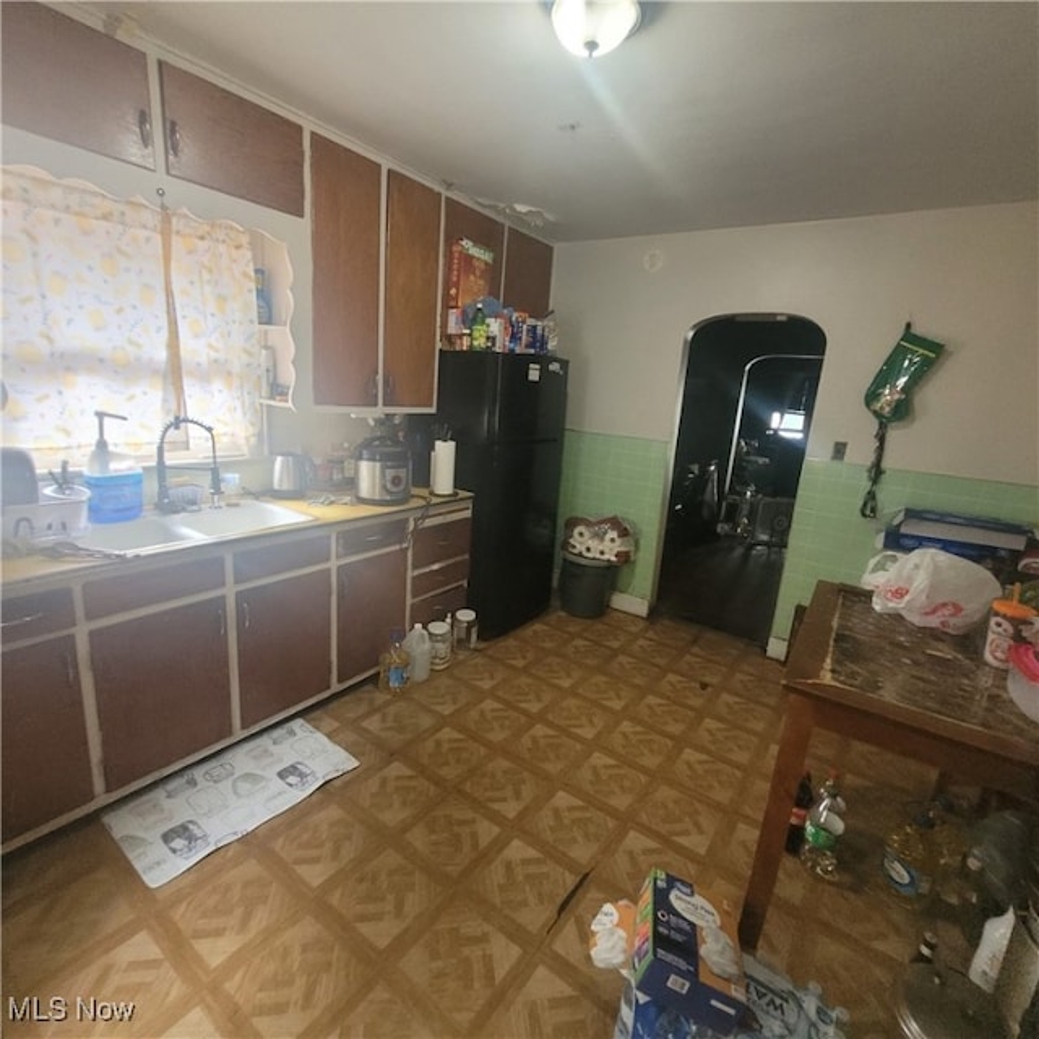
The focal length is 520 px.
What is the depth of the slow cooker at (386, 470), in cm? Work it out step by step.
Edge pixels: (382, 436), (382, 504)
Physical size ≈ 31.9 cm
Size in the image = 504 - 436 = 68 px
Depth = focal length × physical size / size in the image = 520 × 31.9 / 68 = 243.9 cm
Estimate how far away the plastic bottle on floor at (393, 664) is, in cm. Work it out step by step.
Edge pixels: (394, 629), (393, 691)
Physical size ≈ 29.5 cm
Size in the image = √((394 - 393)² + (691 - 629)²) = 62 px
Depth = focal length × physical size / size in the image = 520 × 29.5 / 62 = 247.4 cm
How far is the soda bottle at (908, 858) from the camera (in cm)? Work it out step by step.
Edge pixels: (919, 809), (918, 898)
Physical size ≈ 28.5 cm
Size in the image = √((919 - 918)² + (898 - 809)²) = 89 px
Depth = focal length × physical size / size in the image = 520 × 28.5 / 89 = 166.5 cm
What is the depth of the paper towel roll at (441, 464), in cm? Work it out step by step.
Edge pixels: (444, 440), (441, 496)
Physical size ≈ 29.5 cm
Size in the image = √((444 - 441)² + (496 - 440)²) = 56 px
Depth = focal length × physical size / size in the image = 520 × 29.5 / 56 = 273.9 cm
